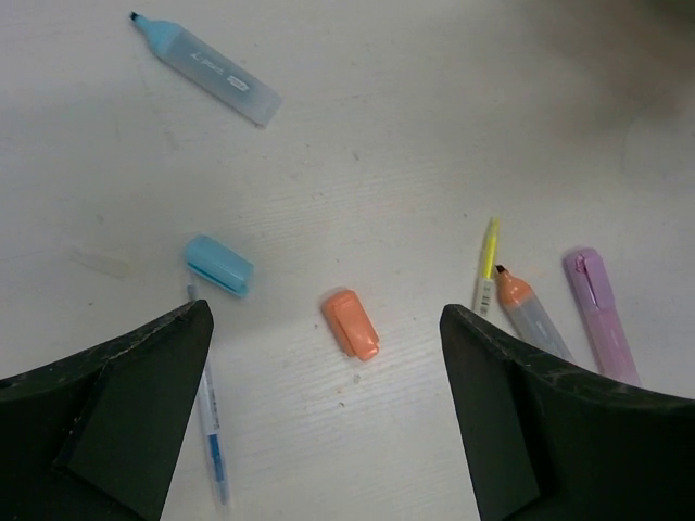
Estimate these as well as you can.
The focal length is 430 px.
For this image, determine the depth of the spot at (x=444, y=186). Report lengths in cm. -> It's about 30.4 centimetres away.
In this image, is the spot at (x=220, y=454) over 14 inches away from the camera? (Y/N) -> N
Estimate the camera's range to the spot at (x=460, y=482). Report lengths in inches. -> The depth is 11.8 inches.
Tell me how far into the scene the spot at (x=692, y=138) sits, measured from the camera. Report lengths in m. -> I'd estimate 0.350 metres.
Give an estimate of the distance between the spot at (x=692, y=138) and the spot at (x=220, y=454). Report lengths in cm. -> About 43.8 centimetres apart.
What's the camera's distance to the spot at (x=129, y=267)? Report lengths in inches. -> Approximately 10.2 inches.
